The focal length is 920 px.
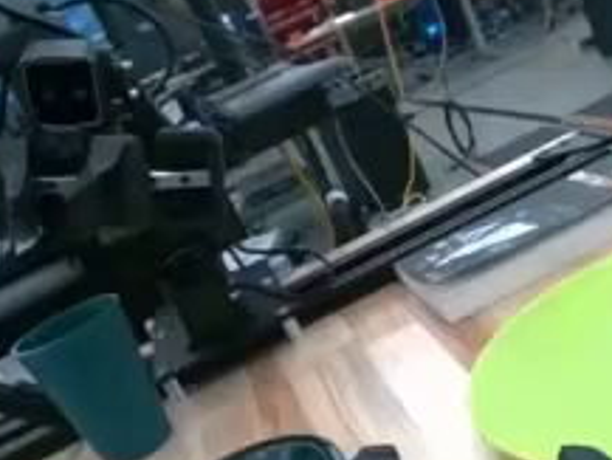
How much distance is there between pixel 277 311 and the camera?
0.77 m

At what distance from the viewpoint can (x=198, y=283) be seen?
2.478 ft

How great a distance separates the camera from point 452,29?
14.727ft

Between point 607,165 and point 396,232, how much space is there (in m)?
0.20

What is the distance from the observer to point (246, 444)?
601mm

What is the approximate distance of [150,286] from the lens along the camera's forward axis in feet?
2.54

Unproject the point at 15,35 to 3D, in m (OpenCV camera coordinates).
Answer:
(-0.181, -0.120, 0.616)

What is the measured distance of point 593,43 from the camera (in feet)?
15.22

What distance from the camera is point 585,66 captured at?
4807mm

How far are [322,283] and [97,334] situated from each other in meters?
0.23

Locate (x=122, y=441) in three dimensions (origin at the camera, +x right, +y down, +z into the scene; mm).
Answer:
(-130, 152, 658)

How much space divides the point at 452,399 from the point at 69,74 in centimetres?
30.2

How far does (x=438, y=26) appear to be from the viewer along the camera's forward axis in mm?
4453

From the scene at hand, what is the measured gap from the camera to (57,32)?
0.60m

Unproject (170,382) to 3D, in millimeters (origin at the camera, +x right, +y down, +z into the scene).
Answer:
(-109, 125, 755)

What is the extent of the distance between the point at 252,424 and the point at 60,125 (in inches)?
9.00
